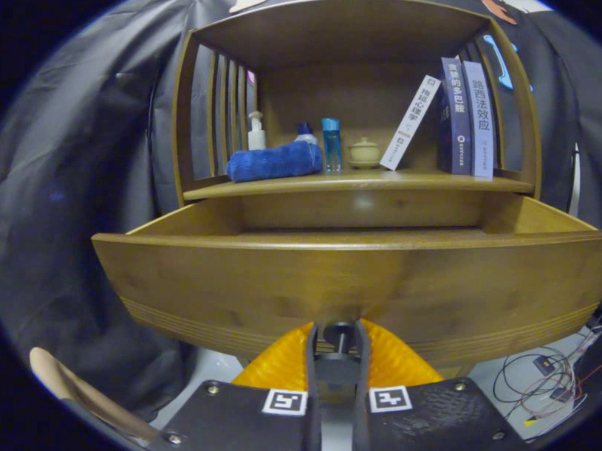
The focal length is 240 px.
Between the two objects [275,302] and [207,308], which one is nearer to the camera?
[275,302]

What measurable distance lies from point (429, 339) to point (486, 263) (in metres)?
0.08

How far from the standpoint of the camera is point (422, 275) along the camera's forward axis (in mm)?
132

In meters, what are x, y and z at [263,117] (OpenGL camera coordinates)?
(-0.116, 0.345, -0.612)

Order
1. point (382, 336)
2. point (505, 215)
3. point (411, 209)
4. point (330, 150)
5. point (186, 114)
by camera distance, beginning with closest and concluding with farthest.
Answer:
1. point (382, 336)
2. point (505, 215)
3. point (186, 114)
4. point (411, 209)
5. point (330, 150)

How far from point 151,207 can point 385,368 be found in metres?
0.79

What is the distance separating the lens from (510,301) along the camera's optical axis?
0.397ft

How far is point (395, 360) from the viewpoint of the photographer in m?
0.09

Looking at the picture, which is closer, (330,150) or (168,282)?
(168,282)

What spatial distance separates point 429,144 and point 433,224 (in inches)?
10.80

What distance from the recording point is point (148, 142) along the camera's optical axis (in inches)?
24.88

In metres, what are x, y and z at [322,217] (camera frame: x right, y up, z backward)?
(0.039, 0.017, -0.448)

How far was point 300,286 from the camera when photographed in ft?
0.51

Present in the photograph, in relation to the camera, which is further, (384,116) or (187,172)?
(384,116)

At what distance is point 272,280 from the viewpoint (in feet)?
0.52

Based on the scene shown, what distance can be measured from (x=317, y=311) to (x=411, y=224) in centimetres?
31.8

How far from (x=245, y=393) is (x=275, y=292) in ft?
0.32

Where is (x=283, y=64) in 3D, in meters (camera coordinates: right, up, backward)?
(-0.072, 0.506, -0.523)

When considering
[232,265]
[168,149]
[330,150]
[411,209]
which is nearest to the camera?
[232,265]

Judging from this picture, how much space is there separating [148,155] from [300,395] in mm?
831

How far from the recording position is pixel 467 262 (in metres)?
0.12

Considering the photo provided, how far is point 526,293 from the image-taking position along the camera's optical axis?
0.12m

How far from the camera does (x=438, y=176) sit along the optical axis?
0.30 m
